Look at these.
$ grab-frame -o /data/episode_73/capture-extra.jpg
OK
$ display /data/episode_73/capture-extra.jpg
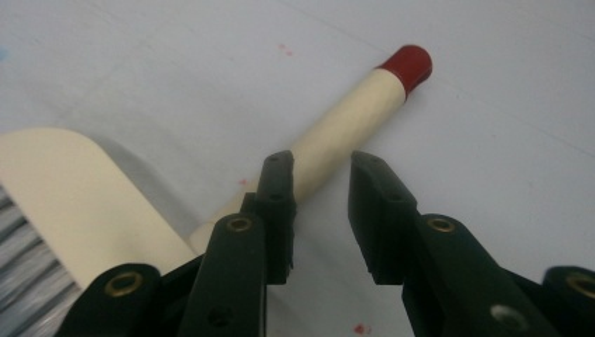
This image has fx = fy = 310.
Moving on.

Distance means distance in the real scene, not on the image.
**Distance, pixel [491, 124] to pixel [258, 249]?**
approx. 170 millimetres

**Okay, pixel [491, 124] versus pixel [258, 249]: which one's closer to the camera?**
pixel [258, 249]

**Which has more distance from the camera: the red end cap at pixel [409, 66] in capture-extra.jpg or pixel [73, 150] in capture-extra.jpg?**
the red end cap at pixel [409, 66] in capture-extra.jpg

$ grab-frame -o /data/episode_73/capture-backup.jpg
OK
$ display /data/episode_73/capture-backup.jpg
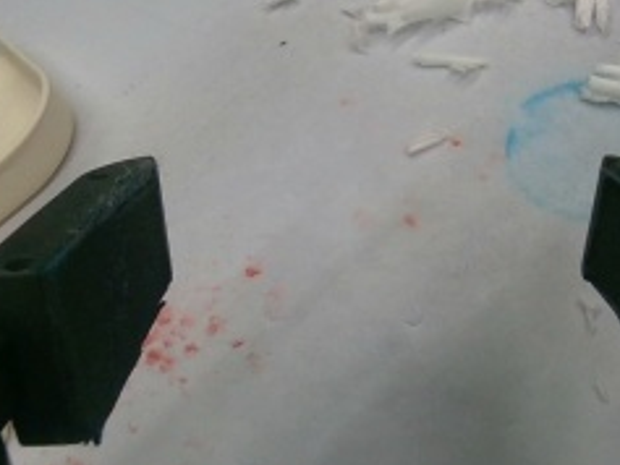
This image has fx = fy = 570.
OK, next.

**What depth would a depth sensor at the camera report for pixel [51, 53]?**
approx. 256 millimetres

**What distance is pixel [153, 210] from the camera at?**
approx. 101 millimetres

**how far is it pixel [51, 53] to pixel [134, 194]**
approx. 196 millimetres

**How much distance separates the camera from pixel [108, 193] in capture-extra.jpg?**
approx. 125 millimetres

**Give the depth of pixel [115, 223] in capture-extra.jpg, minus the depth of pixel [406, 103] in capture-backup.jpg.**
-57 millimetres

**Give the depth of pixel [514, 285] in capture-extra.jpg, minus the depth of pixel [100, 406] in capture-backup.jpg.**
-27 millimetres

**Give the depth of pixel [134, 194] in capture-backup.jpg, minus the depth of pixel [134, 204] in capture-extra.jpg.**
-30 millimetres

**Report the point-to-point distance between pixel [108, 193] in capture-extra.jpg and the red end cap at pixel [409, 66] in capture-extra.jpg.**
approx. 153 millimetres

